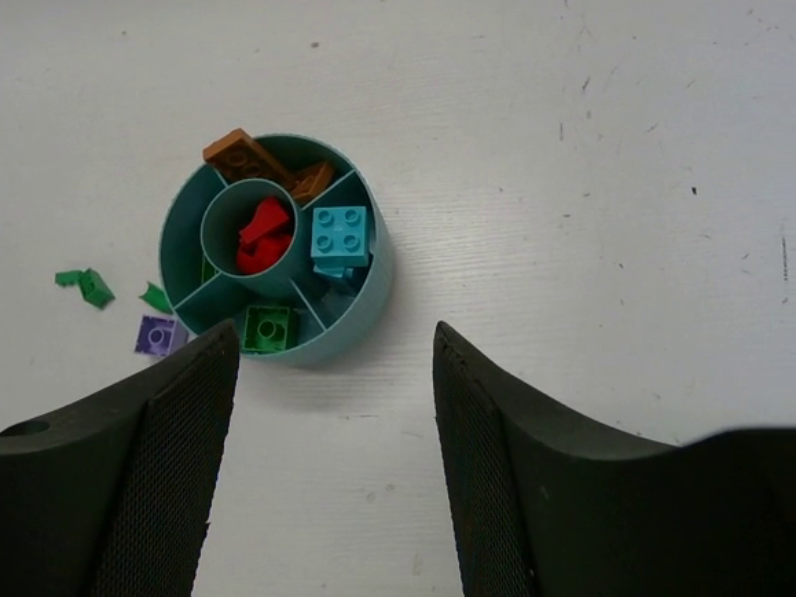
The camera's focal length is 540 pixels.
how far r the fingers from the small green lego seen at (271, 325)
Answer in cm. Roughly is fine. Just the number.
24
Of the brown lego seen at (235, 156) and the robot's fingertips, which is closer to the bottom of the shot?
the robot's fingertips
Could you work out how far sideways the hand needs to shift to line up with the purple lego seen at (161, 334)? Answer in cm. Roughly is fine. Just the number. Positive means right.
-15
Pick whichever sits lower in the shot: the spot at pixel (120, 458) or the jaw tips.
the spot at pixel (120, 458)
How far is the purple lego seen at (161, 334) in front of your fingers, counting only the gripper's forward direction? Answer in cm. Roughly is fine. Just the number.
15
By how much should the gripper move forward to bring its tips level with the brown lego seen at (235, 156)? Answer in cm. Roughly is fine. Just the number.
21
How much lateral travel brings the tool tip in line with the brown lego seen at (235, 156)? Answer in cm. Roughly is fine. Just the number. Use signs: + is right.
-8
